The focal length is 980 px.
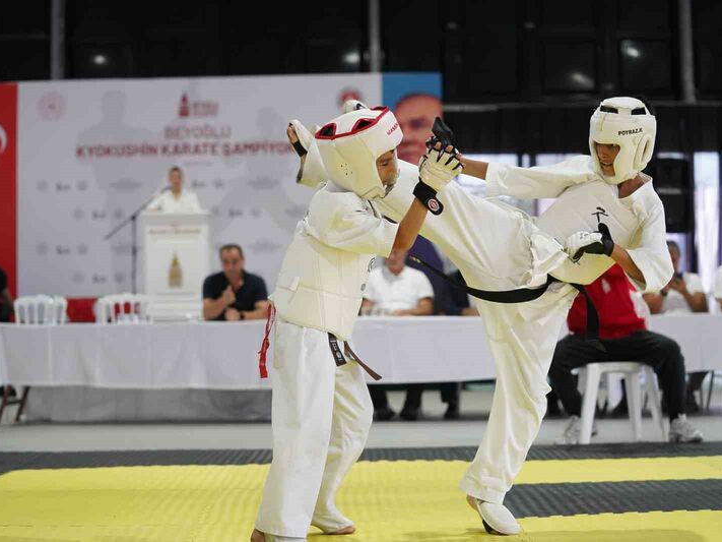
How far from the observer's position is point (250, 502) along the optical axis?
358cm

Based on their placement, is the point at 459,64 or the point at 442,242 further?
the point at 459,64

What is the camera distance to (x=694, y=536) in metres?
2.86

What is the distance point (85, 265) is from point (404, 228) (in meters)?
7.56

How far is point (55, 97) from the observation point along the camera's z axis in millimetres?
9821

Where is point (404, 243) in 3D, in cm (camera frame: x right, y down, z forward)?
(12, -7, 263)

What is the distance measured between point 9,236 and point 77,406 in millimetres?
3209

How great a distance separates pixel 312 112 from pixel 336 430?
699 centimetres

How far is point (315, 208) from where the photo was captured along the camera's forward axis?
8.94ft

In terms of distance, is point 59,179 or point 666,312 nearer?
point 666,312

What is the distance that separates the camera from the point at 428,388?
999cm

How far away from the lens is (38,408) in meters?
7.10

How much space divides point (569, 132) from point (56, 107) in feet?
18.4

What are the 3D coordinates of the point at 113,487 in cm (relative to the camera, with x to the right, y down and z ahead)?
(-101, 88, 397)

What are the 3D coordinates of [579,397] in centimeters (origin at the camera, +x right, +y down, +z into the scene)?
(124, 71, 552)

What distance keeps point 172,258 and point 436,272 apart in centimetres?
471

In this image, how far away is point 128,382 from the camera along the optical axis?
21.4 feet

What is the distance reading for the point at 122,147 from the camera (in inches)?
383

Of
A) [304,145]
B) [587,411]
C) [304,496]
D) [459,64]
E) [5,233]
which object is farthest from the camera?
[459,64]

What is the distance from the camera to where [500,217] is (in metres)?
3.09

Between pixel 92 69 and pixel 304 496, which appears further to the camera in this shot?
pixel 92 69

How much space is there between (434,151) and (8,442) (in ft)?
13.6

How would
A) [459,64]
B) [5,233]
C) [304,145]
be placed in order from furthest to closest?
[459,64] → [5,233] → [304,145]
